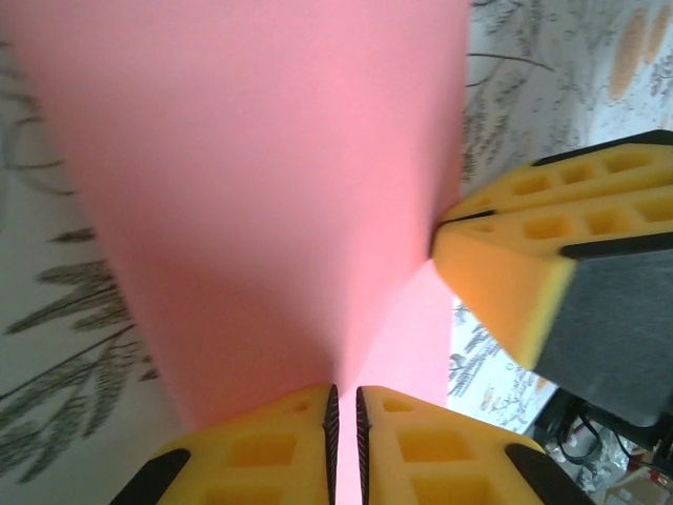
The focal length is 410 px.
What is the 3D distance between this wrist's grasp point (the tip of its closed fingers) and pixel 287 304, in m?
0.03

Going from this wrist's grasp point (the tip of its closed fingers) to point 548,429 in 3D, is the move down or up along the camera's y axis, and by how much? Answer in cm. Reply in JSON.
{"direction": "down", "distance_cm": 10.9}

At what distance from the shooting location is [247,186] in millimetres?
72

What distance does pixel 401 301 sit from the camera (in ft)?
0.40

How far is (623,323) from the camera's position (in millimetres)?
89

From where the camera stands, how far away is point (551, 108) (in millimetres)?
149

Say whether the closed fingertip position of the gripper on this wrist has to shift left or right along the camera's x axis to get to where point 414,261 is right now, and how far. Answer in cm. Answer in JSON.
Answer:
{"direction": "right", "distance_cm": 2.0}

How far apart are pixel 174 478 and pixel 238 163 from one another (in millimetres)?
49

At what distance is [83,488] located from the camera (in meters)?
0.07

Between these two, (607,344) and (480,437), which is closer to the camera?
(480,437)

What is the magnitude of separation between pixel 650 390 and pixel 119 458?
0.380 feet

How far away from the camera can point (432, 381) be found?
0.16m

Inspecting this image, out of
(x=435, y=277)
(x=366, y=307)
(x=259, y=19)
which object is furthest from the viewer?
(x=435, y=277)

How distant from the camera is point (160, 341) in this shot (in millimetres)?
71

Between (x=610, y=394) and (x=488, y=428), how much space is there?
5.3 cm

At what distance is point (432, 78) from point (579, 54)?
92mm

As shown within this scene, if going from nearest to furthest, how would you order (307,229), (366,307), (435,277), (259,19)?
(259,19) < (307,229) < (366,307) < (435,277)

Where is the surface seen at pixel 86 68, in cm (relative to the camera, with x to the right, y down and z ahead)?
(-3.2, -2.3, 5.1)

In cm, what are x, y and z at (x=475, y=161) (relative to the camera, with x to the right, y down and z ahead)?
(4.1, -2.8, 12.4)

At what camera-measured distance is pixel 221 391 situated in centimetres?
8.4

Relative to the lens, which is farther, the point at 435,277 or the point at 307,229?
the point at 435,277

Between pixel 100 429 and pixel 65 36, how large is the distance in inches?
2.35

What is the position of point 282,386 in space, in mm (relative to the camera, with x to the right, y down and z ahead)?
(-14, 31, 96)

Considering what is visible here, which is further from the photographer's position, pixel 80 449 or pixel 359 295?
pixel 359 295

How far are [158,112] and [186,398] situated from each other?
0.172 ft

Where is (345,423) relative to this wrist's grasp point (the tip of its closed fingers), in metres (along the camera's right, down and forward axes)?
(0.000, 0.017, 0.028)

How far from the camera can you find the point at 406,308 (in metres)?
0.12
